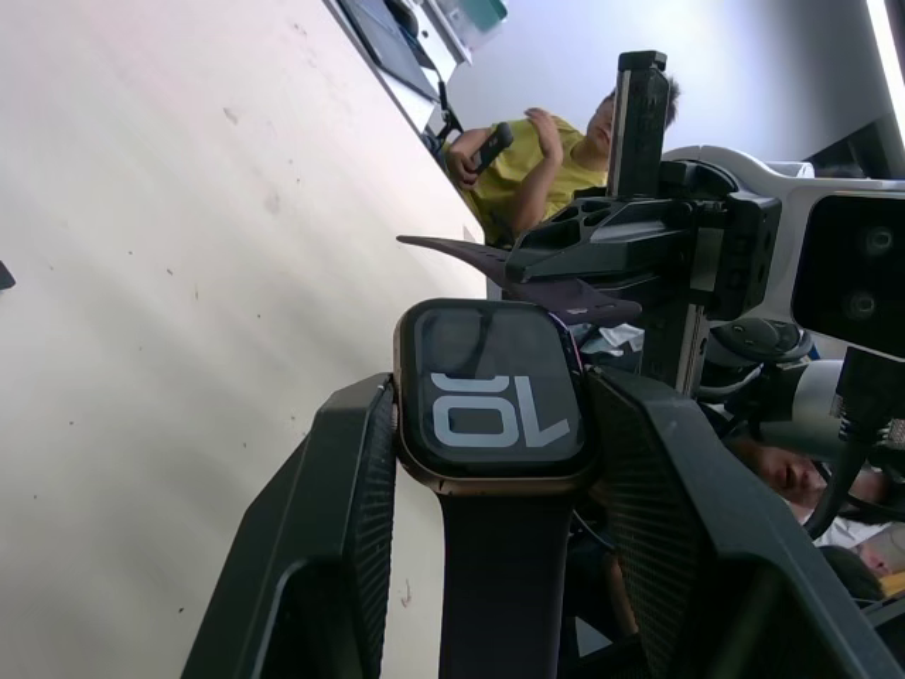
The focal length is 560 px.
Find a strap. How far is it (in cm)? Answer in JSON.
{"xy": [498, 601], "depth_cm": 9.3}
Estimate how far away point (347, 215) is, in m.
0.338
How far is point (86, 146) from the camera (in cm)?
18.0
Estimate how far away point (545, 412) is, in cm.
9.6
